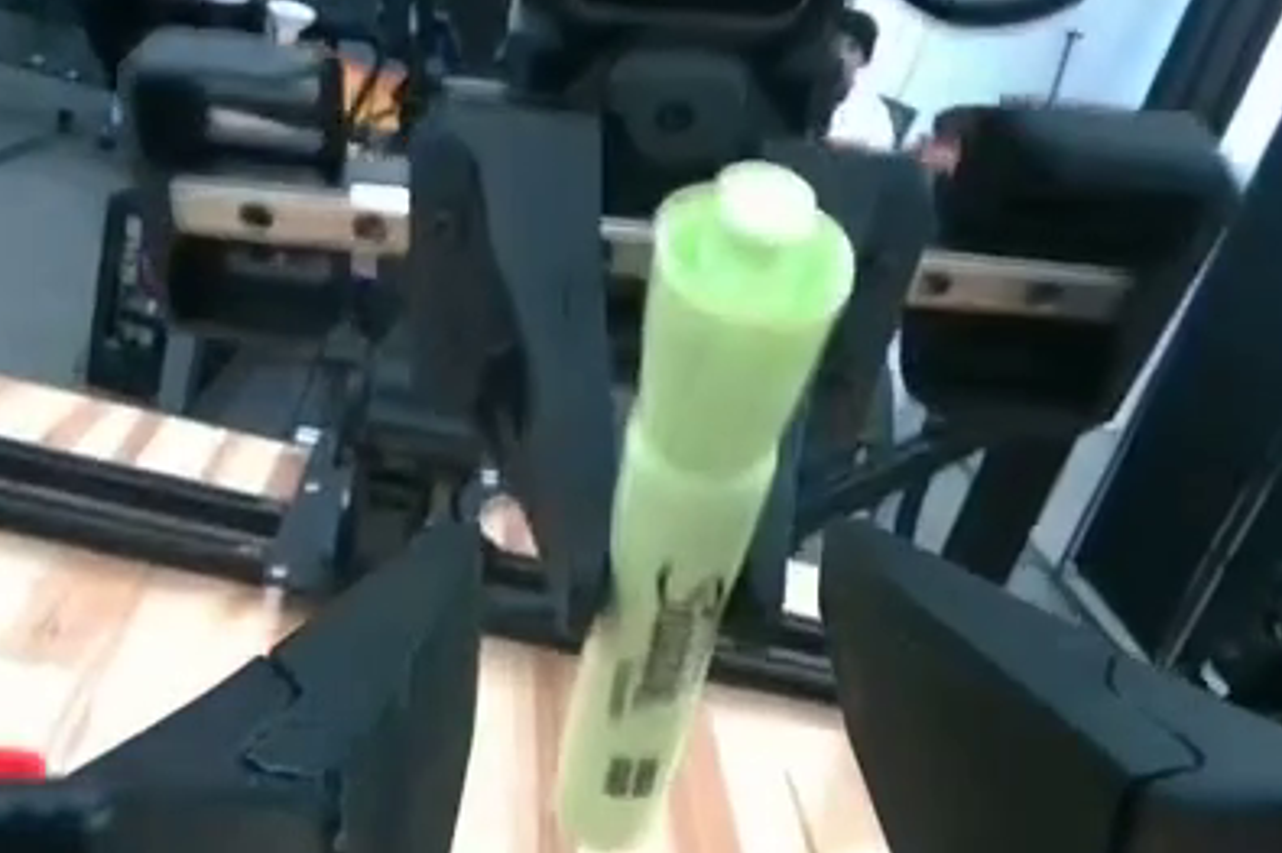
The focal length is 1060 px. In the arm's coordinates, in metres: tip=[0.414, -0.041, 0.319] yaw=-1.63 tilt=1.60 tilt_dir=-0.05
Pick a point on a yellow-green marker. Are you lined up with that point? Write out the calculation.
Yellow-green marker: pixel (748, 287)
Spot straight below the gripper: (662, 576)
Gap right in the picture ~ -0.001 m
Gap up in the picture ~ -0.006 m, ignoring height (the point only appears above the landing spot because of the viewpoint)
Picture right, in the arm's axes = (cos(yaw), sin(yaw)) = (cos(-1.63), sin(-1.63)) = (-0.059, -0.998)
Picture up, in the arm's axes = (-sin(yaw), cos(yaw)) = (0.998, -0.059)
Move = gap right * picture right + gap up * picture up = -0.001 * (-0.059, -0.998) + (-0.006) * (0.998, -0.059) = (-0.006, 0.001) m
Target = tip + move = (0.414, -0.041) + (-0.006, 0.001) = (0.408, -0.040) m
Length of the move = sqrt((-0.006)**2 + 0.001**2) = 0.006 m
Lined up (within 0.02 m)? 0.006 < 0.02, so yes
